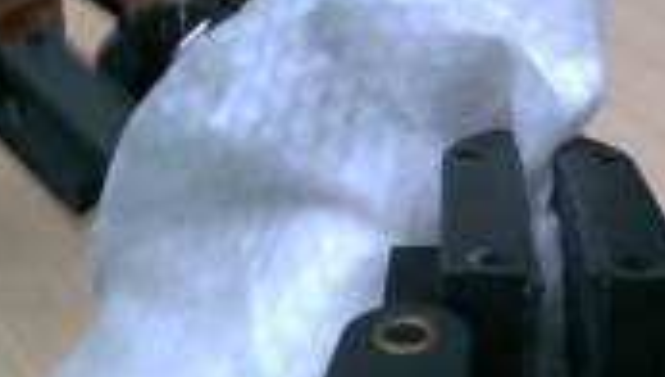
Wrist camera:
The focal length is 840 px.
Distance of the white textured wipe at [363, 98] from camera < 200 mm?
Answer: yes
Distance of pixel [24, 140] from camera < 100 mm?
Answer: no
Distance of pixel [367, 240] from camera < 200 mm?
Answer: yes
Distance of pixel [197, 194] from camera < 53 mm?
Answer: no
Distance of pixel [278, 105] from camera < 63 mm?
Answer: no
